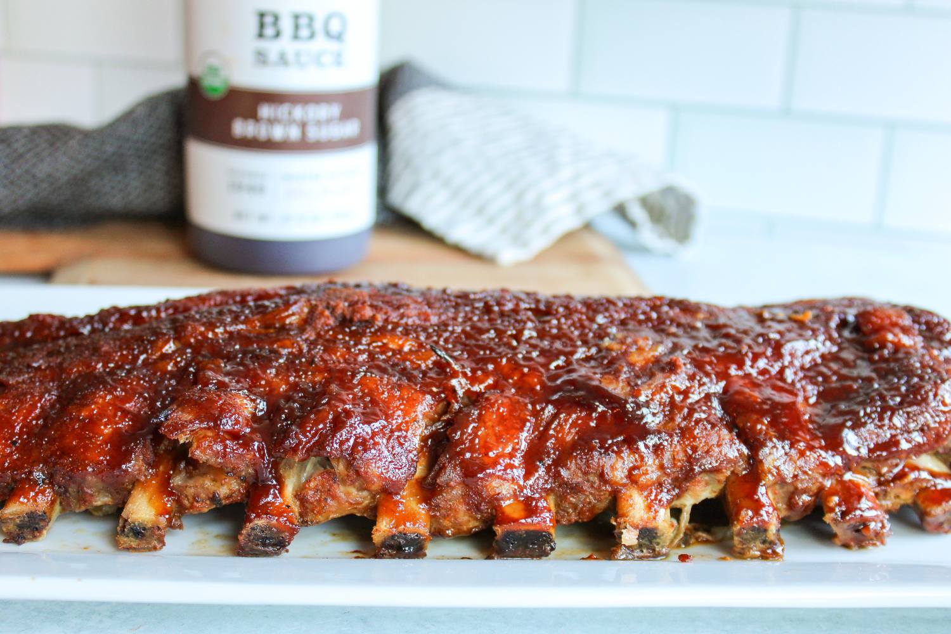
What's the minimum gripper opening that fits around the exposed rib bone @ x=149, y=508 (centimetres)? 1.5 cm
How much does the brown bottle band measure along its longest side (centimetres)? 6.8 cm
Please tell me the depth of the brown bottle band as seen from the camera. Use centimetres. 53.8 cm
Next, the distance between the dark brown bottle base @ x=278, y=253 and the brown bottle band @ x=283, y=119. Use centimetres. 5.1 cm
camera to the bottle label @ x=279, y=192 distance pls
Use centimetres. 54.5 cm
